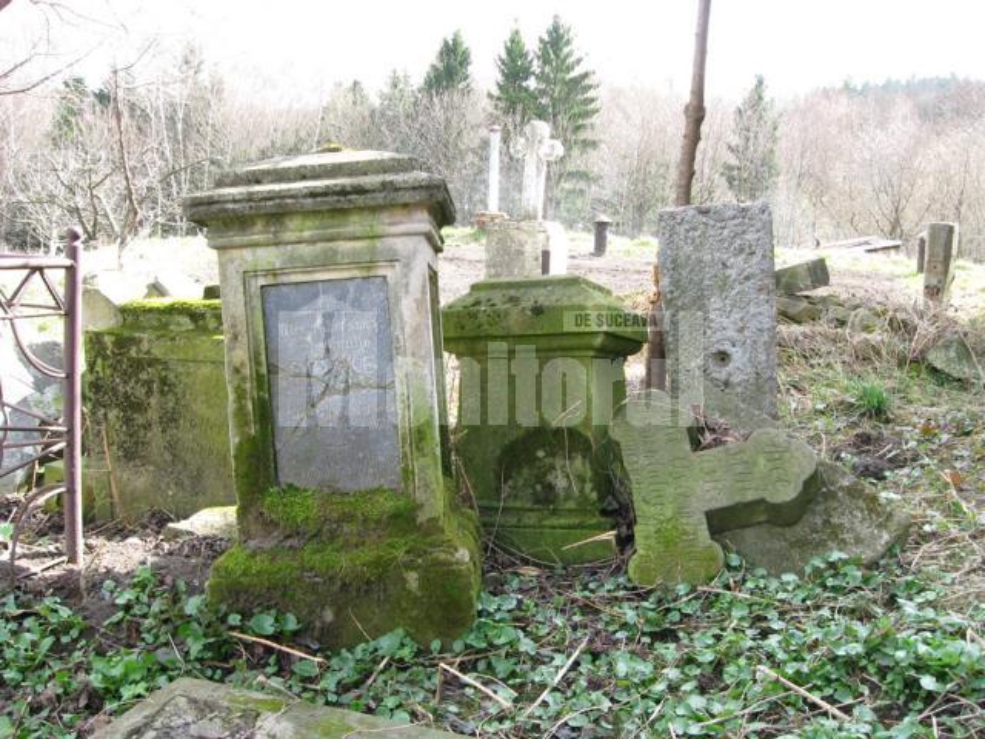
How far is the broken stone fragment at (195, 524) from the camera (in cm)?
351.2
